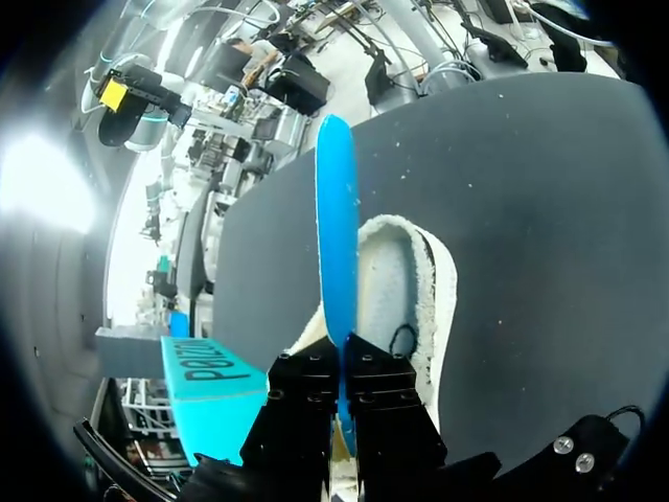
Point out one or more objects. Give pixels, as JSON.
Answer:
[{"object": "blue insole", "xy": [335, 209]}]

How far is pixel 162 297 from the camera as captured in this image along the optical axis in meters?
3.61

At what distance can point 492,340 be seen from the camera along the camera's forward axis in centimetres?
11.8

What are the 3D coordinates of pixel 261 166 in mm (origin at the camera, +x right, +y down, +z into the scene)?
(-798, -916, 1997)

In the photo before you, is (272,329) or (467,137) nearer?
(467,137)

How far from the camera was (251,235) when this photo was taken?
409 millimetres

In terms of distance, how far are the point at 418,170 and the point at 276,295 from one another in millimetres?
245

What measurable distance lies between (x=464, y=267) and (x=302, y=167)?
27.5 cm

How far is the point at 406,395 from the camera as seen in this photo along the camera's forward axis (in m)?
0.07

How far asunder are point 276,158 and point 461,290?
2.09m

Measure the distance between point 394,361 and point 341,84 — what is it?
235.6cm

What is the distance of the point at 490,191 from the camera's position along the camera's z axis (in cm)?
13.4

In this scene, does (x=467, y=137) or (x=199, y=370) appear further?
(x=199, y=370)

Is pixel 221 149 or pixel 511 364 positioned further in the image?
pixel 221 149

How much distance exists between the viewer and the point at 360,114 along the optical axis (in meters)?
1.38

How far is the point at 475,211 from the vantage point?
0.14 meters

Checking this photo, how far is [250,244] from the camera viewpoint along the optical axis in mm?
405

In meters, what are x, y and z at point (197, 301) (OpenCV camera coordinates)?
(-0.806, 0.247, 1.031)
